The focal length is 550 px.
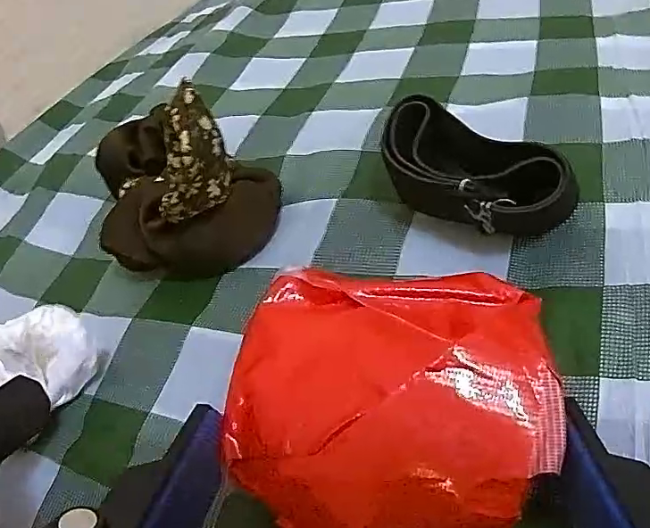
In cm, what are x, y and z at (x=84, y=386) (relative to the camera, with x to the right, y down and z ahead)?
(-8.1, 4.0, 16.8)

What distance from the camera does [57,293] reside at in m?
0.205

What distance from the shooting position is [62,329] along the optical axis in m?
0.158

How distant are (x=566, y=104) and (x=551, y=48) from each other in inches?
1.98

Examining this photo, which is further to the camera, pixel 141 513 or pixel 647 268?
pixel 647 268

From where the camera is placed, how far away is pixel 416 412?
0.327 feet

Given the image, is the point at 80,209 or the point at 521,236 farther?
the point at 80,209

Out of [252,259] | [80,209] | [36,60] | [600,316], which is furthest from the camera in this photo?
[36,60]

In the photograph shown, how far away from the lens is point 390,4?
0.293 meters

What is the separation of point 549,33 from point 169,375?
0.217 m

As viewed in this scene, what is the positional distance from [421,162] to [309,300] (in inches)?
2.17

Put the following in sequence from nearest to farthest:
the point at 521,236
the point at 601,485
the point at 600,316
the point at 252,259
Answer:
the point at 601,485
the point at 600,316
the point at 521,236
the point at 252,259

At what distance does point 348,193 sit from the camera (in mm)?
189

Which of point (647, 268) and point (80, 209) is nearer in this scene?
point (647, 268)

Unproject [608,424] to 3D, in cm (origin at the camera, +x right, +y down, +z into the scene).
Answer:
(6.3, 3.6, 10.8)

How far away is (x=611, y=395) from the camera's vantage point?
4.40 inches

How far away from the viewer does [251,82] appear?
10.84 inches

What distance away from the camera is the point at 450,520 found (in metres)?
0.090

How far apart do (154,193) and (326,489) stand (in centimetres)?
11.7

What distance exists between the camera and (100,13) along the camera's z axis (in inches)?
13.84

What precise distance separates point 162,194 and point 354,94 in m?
0.106

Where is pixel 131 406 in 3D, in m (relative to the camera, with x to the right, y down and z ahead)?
(-0.060, 0.043, 0.157)

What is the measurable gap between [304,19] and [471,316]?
25.9 centimetres
